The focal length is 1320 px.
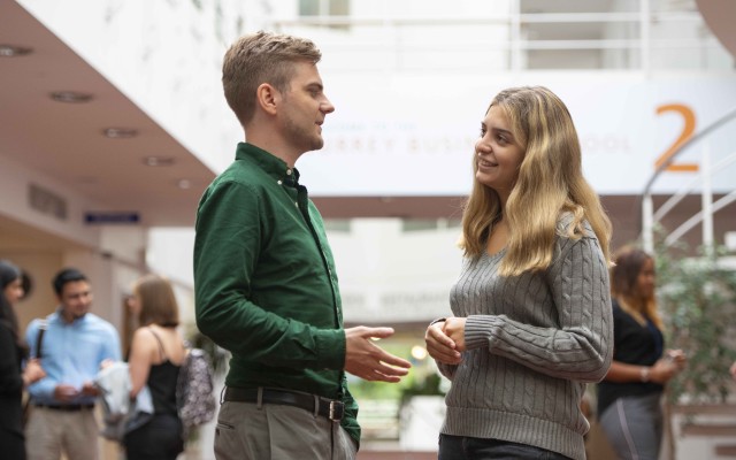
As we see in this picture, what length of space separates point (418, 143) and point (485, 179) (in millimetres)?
11050

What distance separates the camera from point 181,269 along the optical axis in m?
21.0

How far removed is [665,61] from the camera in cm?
1806

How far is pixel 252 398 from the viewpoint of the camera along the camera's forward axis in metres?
2.94

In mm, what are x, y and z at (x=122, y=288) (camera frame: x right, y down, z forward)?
(-3112, 736, 16781)

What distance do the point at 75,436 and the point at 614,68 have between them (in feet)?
43.4

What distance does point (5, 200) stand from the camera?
11.8m

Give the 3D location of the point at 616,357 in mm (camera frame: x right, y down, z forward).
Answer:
(1215, 620, 6461)

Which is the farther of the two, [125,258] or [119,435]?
[125,258]

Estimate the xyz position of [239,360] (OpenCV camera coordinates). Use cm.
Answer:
(-29, 29, 297)

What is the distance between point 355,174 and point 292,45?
36.9ft

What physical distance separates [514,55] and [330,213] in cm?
300

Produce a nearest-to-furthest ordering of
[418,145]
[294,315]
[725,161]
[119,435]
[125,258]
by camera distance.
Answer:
[294,315]
[119,435]
[725,161]
[418,145]
[125,258]

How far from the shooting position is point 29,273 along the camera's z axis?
15.3 m

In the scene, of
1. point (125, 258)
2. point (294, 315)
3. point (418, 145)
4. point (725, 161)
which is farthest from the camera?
point (125, 258)

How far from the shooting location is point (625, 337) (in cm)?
647

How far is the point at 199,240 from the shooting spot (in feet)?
9.53

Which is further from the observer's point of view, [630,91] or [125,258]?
[125,258]

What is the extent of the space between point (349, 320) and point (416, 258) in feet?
8.83

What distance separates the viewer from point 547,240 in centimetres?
307

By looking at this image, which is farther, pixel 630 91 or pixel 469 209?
pixel 630 91

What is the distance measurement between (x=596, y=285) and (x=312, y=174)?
36.9 feet

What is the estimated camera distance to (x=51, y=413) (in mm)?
8562
